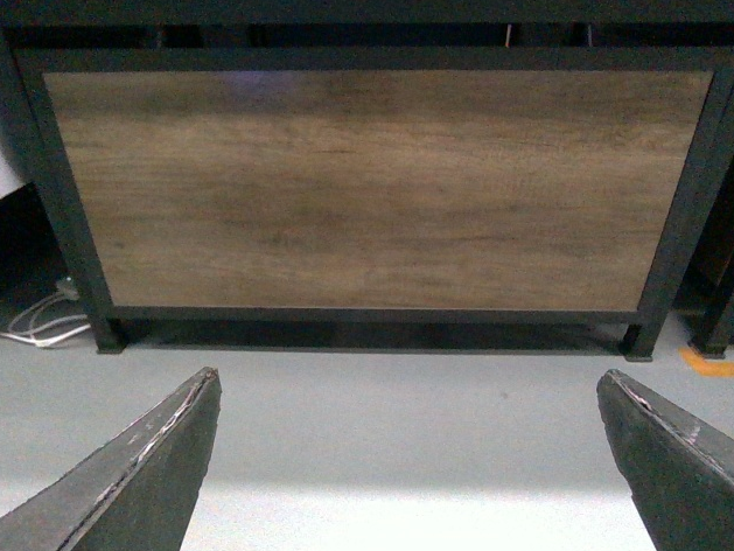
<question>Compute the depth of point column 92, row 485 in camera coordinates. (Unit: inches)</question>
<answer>2.6</answer>
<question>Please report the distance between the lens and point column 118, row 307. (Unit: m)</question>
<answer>0.868</answer>
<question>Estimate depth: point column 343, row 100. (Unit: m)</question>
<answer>0.663</answer>
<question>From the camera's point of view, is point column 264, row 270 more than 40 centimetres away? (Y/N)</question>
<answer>Y</answer>
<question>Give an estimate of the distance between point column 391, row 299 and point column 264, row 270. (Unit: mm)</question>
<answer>230</answer>
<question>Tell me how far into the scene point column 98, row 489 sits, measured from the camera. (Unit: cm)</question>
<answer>6.5</answer>
